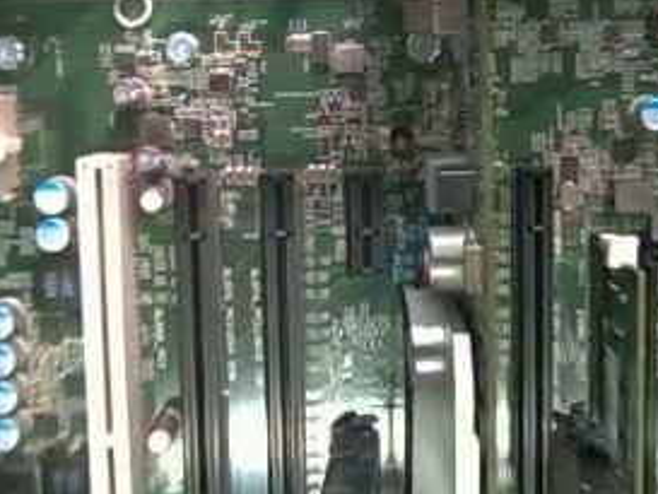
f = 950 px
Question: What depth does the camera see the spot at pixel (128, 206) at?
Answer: 0.229 meters

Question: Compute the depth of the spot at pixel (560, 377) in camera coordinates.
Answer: 0.238 meters

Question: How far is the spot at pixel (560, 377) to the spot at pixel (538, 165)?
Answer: 0.054 meters

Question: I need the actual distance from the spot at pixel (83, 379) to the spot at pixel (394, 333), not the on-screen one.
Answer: 0.077 meters

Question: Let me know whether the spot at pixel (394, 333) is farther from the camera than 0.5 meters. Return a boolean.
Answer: false

